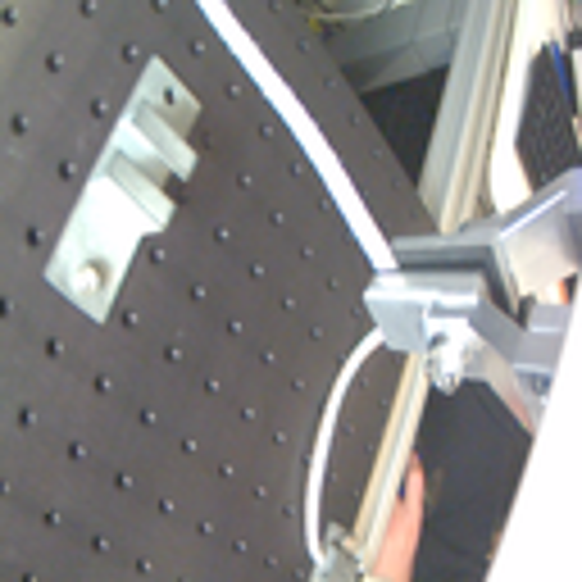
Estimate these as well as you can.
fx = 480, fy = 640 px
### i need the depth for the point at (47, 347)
7.5in

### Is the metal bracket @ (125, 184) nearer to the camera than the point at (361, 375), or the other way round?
the metal bracket @ (125, 184)

